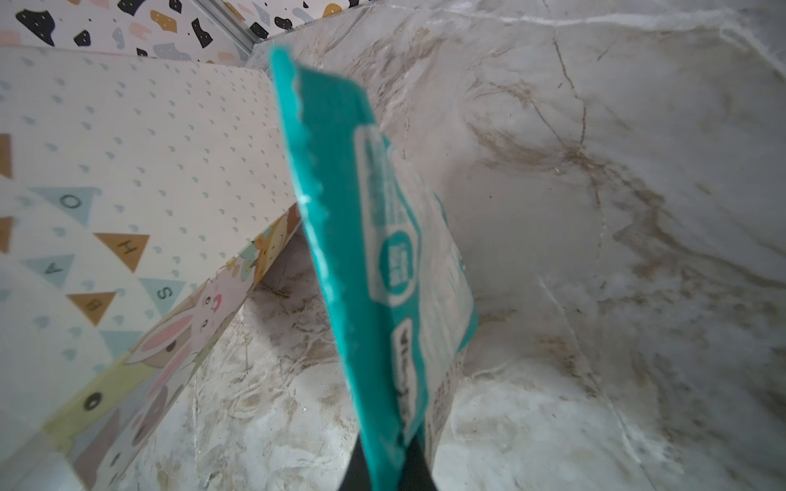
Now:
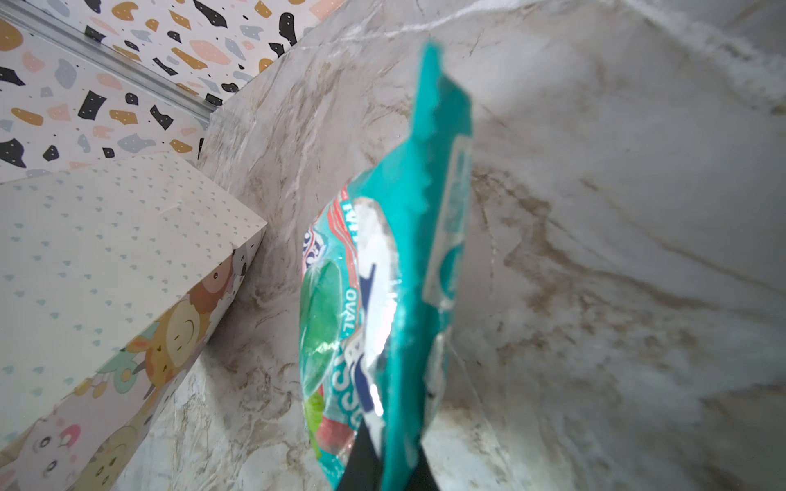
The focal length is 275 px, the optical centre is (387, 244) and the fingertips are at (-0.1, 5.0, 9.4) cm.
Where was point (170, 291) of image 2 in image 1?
[277, 202]
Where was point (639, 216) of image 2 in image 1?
[743, 218]
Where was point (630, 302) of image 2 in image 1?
[726, 279]
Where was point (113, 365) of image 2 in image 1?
[246, 253]
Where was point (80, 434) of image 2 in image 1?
[220, 304]
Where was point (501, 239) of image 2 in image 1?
[612, 218]
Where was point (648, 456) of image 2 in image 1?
[723, 383]
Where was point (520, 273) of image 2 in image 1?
[628, 247]
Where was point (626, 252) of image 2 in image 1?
[728, 243]
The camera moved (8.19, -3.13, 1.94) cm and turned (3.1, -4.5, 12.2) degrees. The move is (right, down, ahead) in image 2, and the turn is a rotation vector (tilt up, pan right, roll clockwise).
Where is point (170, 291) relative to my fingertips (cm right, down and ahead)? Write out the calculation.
Same point in image 1: (277, 202)
Lens distortion: small
Corrected for the turn = (277, 202) rotated by (-3.1, 4.5, -12.2) degrees = (297, 239)
Shift in x = 297 - 170 = 127 px
Pixels from centre = 297 - 387 = -90 px
Depth = (focal length × move right - pixels from centre × move ahead) / shift = (275 × 8.19 - (-90) × 1.94) / 127 = (2252.25 - (-174.6)) / 127 = 2426.85 / 127 = 19.1 cm
Right of the camera ≈ -15.0 cm
Down from the camera ≈ 3.1 cm
Offset = (right, down, depth) - fingertips = (-15.0, 3.1, 19.1) - (-0.1, 5.0, 9.4) = (-14.9, -1.9, 9.7) cm
If I closed now, would that point be between the fingertips? no
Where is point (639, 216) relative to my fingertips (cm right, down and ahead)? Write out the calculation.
Same point in image 1: (743, 218)
Lens distortion: small
Corrected for the turn = (743, 218) rotated by (-3.1, 4.5, -12.2) degrees = (788, 146)
Shift in x = 788 - 639 = 149 px
Pixels from centre = 788 - 387 = 401 px
Depth = (focal length × move right - pixels from centre × move ahead) / shift = (275 × 8.19 - 401 × 1.94) / 149 = (2252.25 - 777.94) / 149 = 1474.31 / 149 = 9.9 cm
Right of the camera = (x - centre x) × depth / focal length = (639 - 387) × 9.9 / 275 = 9.1 cm
Down from the camera = (y - centre y) × depth / focal length = (216 - 244) × 9.9 / 275 = -1.0 cm
Offset = (right, down, depth) - fingertips = (9.1, -1.0, 9.9) - (-0.1, 5.0, 9.4) = (9.2, -6.0, 0.5) cm
If I closed now, would that point be between the fingertips? no
